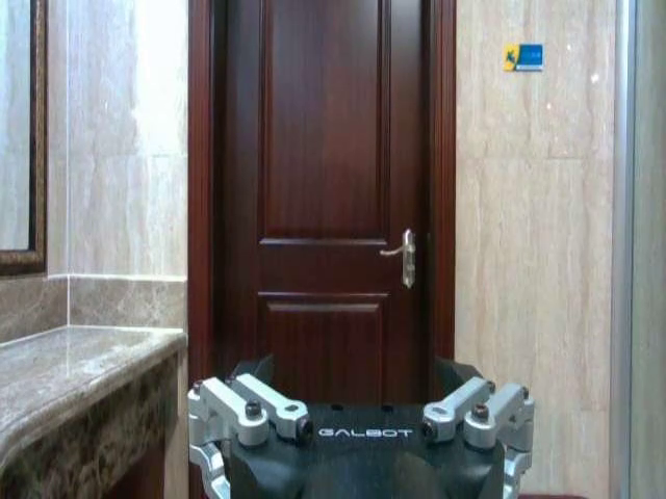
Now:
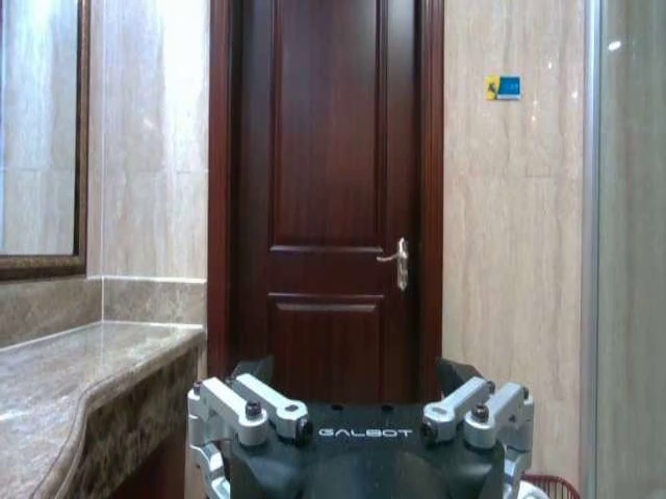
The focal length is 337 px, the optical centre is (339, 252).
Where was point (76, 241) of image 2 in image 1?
[32, 234]
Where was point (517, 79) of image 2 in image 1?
[539, 47]
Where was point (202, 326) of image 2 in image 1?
[182, 331]
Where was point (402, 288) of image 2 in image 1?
[408, 285]
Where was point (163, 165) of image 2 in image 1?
[137, 148]
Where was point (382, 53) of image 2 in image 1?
[385, 20]
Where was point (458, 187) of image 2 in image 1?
[472, 170]
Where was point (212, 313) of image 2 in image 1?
[194, 315]
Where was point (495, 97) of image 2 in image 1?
[514, 67]
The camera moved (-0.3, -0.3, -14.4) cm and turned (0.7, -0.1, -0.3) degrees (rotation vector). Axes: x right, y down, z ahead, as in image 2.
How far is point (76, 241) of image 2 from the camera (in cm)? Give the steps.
Match in image 1: (32, 234)
Lens distortion: small
Corrected for the turn = (32, 234) rotated by (-0.7, 0.1, 0.3) degrees = (33, 237)
Shift in x = 33 − 76 = -43 px
Pixels from centre = 33 − 339 = -306 px
Depth = (focal length × move right − pixels from centre × move ahead) ÷ shift = (337 × (-0.3) − (-306) × (-14.4)) ÷ (-43) = (-101.1 − 4406.4) ÷ (-43) = -4507.5 ÷ (-43) = 104.8 cm
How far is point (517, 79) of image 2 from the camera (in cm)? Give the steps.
Match in image 1: (539, 47)
Lens distortion: small, but non-square pixels can throw off triangulation
Estimated depth ≈ 123.7 cm
